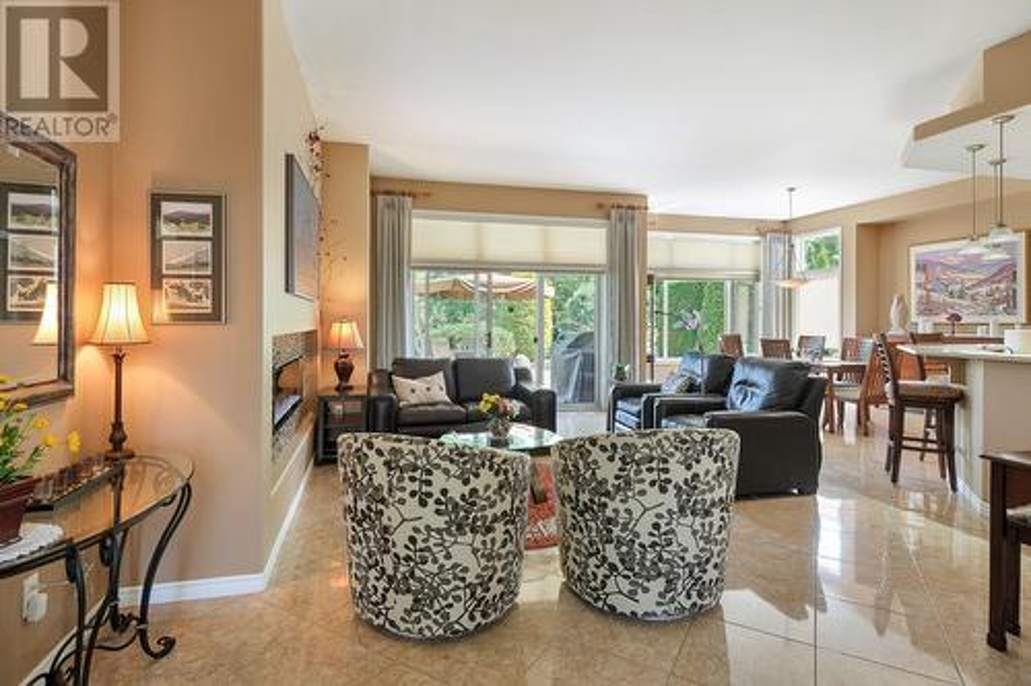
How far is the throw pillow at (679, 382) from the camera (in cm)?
536.7
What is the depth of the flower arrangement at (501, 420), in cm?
380.1
